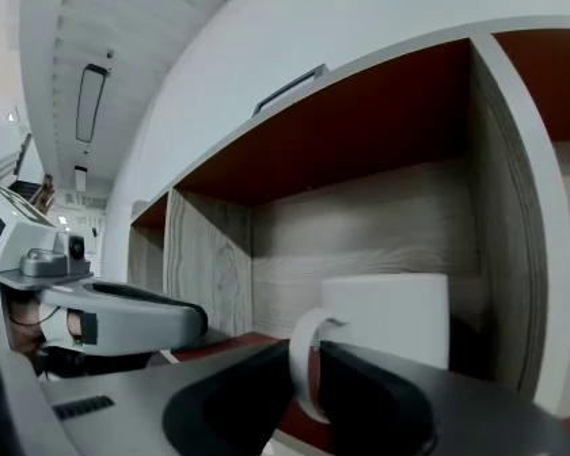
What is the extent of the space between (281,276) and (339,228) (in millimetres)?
108

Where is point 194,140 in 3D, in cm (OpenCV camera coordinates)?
(-26.8, -25.8, 57.2)

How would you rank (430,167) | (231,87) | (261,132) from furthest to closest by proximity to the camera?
(231,87), (430,167), (261,132)

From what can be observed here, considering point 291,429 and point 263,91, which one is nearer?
point 291,429

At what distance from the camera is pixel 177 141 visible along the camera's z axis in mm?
702

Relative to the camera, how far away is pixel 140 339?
0.11 meters

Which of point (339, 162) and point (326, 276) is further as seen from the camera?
point (326, 276)

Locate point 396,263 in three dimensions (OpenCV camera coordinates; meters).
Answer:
(0.110, 0.035, 0.182)

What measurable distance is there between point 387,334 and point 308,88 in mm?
149

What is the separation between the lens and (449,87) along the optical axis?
0.09 m

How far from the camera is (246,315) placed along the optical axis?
0.988 feet

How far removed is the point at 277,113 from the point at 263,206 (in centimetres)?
20.3

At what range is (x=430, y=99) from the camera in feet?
0.33

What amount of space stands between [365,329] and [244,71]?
0.60m

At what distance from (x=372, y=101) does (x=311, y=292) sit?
0.21 metres

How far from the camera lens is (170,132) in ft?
2.67

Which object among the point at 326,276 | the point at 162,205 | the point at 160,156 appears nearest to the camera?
the point at 326,276

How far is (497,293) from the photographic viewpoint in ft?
0.27

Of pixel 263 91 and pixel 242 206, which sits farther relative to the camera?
pixel 263 91

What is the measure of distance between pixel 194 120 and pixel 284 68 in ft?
1.30

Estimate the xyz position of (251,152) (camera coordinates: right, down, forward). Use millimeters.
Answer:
(-30, -66, 178)

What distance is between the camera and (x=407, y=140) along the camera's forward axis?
0.14 m

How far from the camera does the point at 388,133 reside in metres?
0.14
